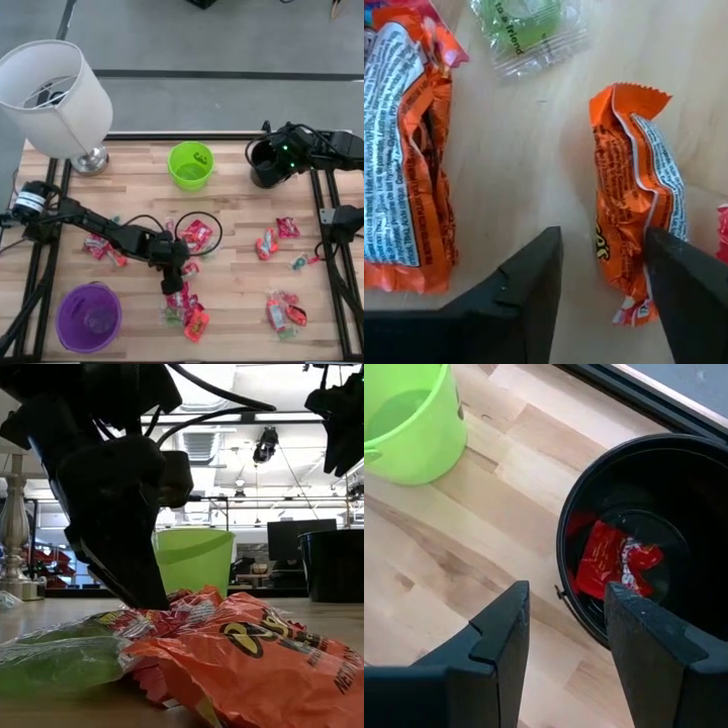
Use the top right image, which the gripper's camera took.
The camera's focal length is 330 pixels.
**how far do my fingers have to go to hit the orange candy packet near (638, 233), each way
Answer in a sentence.**
For the tool tip to get to the orange candy packet near (638, 233), move it 0.4 in to the right, 0.3 in up and 0.3 in back.

